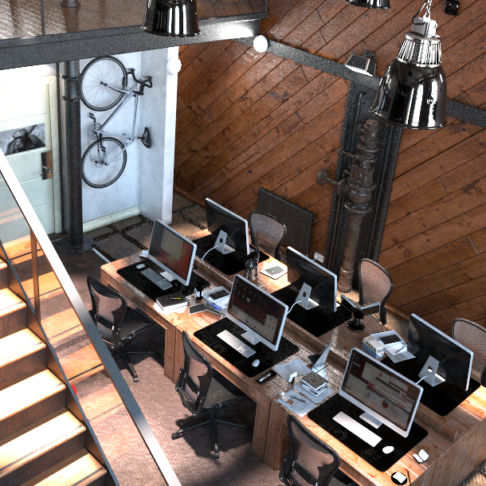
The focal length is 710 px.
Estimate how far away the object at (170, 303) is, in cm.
733.7
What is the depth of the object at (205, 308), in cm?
731.3
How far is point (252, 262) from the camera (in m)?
7.917
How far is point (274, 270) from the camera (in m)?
8.142
